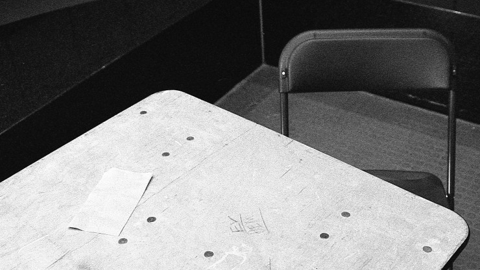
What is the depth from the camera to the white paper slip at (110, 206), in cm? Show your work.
Edge pixels: (68, 228), (152, 174)
Physical size across the line of sight ≈ 21.3 cm
Size in the image = √((152 − 68)² + (228 − 174)²) = 100 px
Focal length ≈ 650 px
Depth = focal length × physical size / size in the image = 650 × 21.3 / 100 = 138.4 cm
